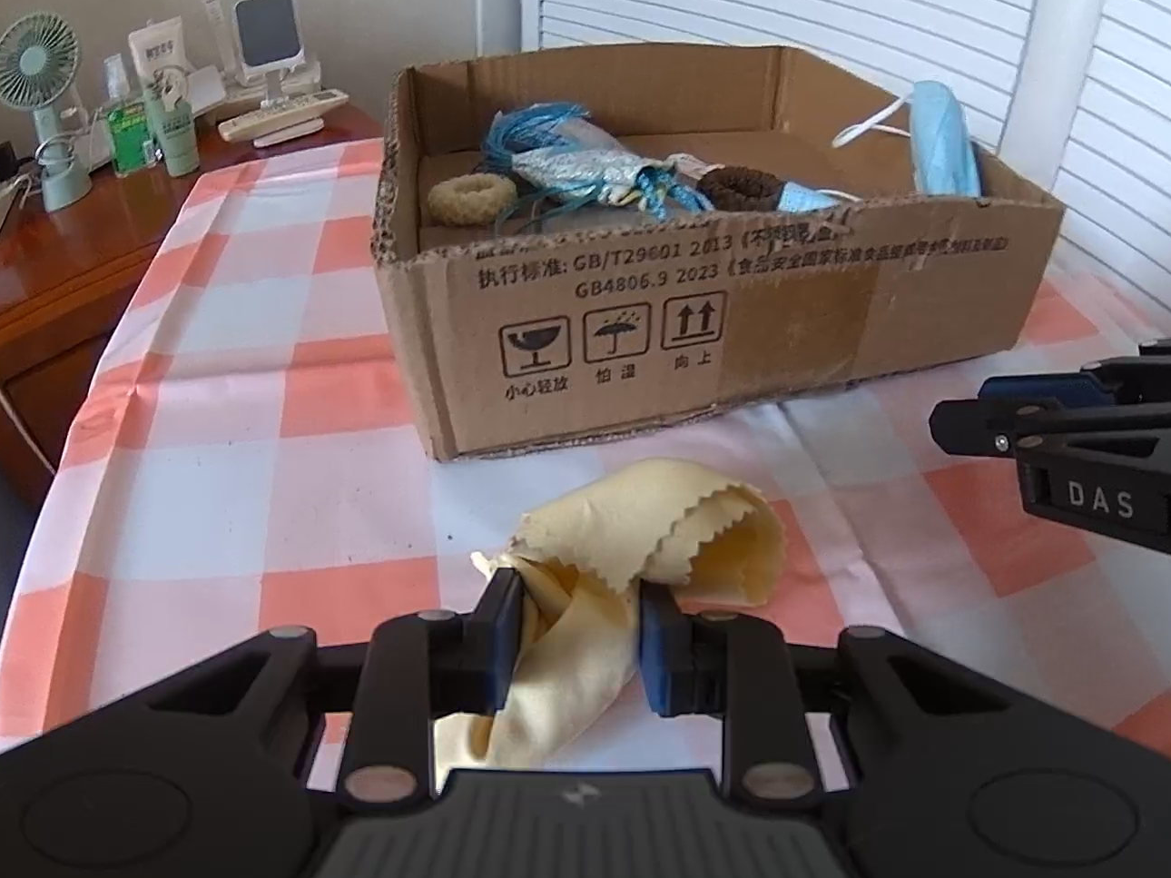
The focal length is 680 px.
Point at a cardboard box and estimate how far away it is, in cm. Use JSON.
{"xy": [559, 337], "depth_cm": 19.3}
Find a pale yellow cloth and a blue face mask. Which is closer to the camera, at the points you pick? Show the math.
Pale yellow cloth: pixel (670, 521), depth ≈ 12.8 cm
Blue face mask: pixel (942, 152), depth ≈ 23.0 cm
Compare the depths: 12.8 < 23.0
Answer: pale yellow cloth
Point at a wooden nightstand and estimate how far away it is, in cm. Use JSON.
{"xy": [50, 291], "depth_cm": 40.8}
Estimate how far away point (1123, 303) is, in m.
0.305
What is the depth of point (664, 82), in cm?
38.3
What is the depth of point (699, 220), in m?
0.178
